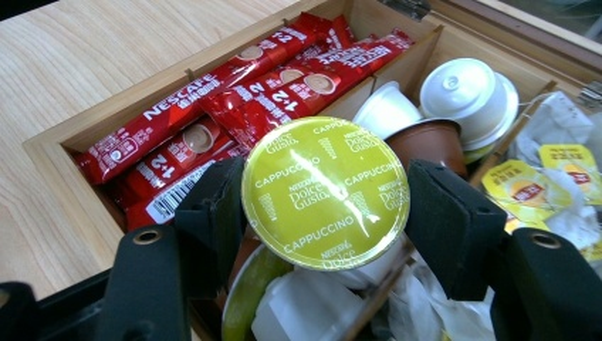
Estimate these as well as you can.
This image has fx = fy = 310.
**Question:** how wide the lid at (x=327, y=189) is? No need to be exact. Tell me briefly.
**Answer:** To grasp the lid at (x=327, y=189), the gripper must open about 45 mm.

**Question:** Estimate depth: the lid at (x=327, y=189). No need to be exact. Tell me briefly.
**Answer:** The lid at (x=327, y=189) lies at roughly 83 mm from the camera.

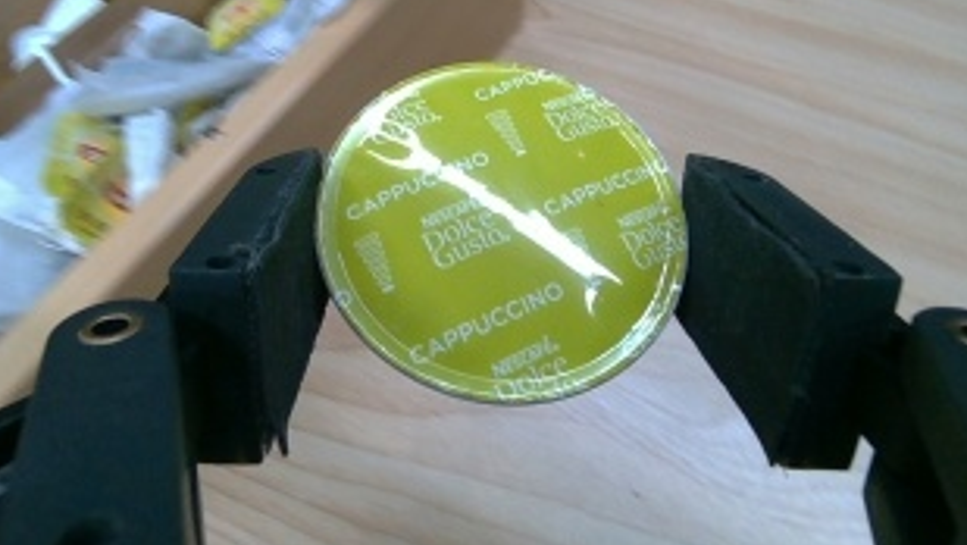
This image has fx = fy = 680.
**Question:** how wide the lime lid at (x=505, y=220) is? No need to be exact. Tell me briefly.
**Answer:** To grasp the lime lid at (x=505, y=220), the gripper must open about 46 mm.

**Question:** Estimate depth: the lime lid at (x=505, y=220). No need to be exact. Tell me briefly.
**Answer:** The lime lid at (x=505, y=220) lies at roughly 83 mm from the camera.

